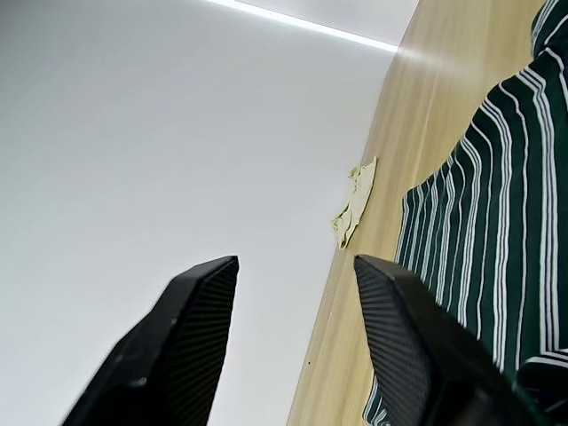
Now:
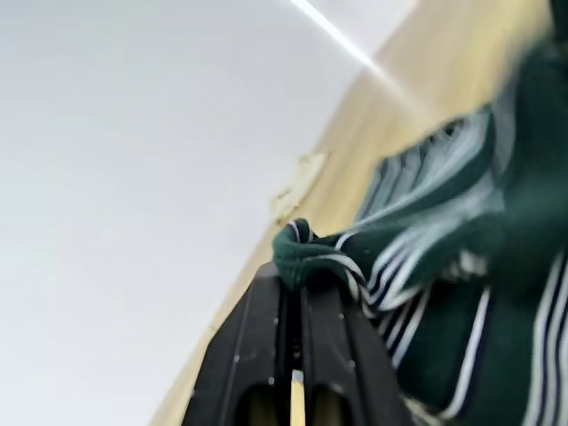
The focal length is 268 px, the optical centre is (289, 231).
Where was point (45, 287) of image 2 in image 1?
hidden
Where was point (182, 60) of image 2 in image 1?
[219, 128]
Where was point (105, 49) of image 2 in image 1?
[159, 143]
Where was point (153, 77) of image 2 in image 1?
[200, 152]
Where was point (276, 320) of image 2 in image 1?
on the gripper
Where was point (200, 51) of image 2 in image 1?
[231, 114]
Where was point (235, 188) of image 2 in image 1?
[292, 224]
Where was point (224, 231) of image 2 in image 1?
[293, 267]
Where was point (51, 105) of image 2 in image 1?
[132, 203]
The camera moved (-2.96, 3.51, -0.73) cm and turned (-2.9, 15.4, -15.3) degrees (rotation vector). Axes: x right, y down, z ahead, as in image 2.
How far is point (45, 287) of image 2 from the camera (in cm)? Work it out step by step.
Match in image 1: hidden, so can't triangulate
Estimated depth ≈ 51.6 cm
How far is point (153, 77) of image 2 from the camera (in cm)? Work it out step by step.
Match in image 1: (200, 152)
Lens distortion: small
With the camera's turn undone = (200, 152) rotated by (2.9, -15.4, 15.3) degrees = (139, 91)
Disparity in x = 139 - 153 = -14 px
Pixels from centre = 139 - 289 = -150 px
Depth = (focal length · move right - pixels from centre · move ahead) / disparity = (268 · (-2.96) - (-150) · (-0.73)) / (-14) = (-793.28 - 109.5) / (-14) = -902.78 / (-14) = 64.5 cm
